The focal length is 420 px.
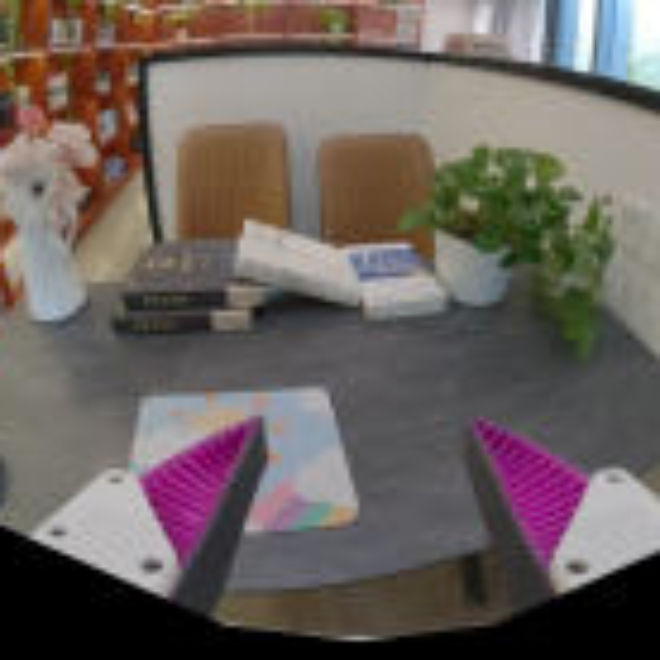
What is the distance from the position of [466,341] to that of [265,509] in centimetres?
40.2

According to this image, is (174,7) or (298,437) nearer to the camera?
(298,437)

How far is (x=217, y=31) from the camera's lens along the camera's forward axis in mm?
3568

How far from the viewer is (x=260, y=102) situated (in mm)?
1383

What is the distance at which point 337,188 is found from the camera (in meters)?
1.219

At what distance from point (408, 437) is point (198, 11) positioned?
4.812m

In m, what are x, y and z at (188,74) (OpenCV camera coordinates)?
(-0.549, -0.919, 1.276)

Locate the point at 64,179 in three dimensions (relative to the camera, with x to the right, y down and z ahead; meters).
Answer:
(-0.411, -0.207, 0.510)

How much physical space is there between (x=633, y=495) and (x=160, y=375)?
23.01 inches

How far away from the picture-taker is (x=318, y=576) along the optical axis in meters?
0.356

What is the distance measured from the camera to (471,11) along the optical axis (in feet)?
11.312

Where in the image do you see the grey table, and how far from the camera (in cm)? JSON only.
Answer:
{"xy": [399, 375], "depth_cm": 58.5}

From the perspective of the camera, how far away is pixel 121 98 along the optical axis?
3176 mm

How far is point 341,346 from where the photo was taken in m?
0.633

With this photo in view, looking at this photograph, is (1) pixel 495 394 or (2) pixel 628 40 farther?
(2) pixel 628 40

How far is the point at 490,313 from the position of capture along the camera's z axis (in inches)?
27.73

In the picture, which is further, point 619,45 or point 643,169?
point 619,45

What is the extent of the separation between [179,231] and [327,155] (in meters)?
0.618
